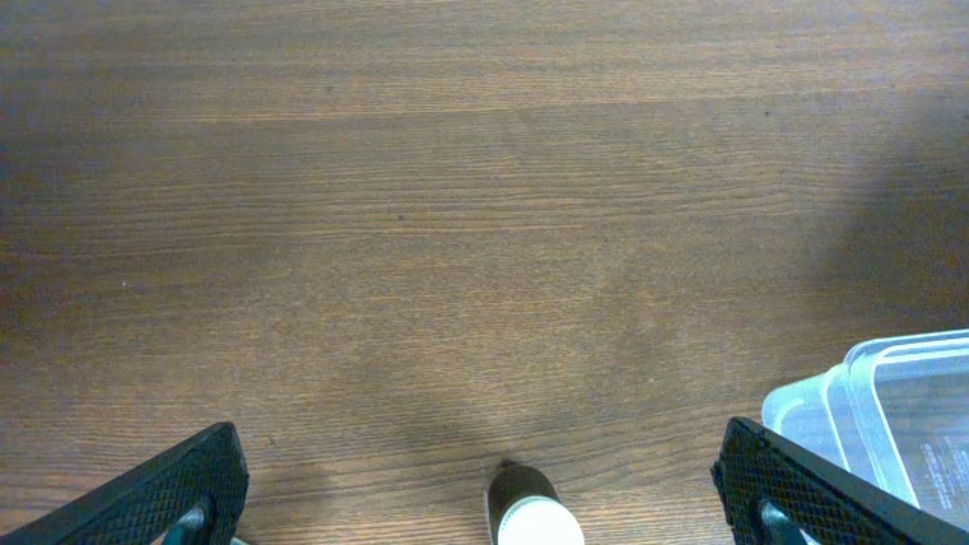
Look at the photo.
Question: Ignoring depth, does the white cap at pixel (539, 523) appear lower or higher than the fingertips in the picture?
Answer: Lower

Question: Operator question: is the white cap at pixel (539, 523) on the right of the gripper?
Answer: Yep

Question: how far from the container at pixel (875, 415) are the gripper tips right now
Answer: 20.8 cm

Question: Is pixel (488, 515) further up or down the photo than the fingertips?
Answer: Down

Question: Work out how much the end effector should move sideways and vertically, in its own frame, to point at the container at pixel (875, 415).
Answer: 17.0 cm right; 7.6 cm down

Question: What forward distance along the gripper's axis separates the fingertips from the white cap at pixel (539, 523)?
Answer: 4.9 cm

